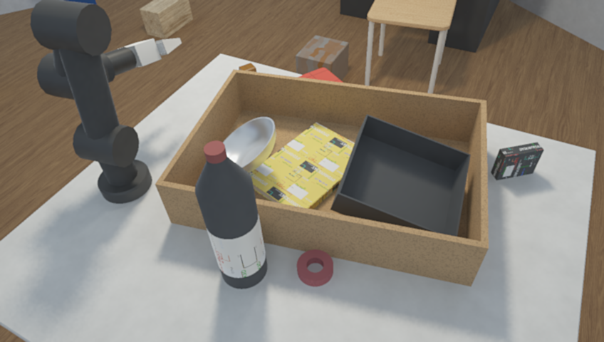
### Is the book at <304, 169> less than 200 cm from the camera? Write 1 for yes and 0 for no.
1

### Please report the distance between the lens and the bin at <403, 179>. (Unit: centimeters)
91 cm

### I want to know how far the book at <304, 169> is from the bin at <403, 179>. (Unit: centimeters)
22 cm

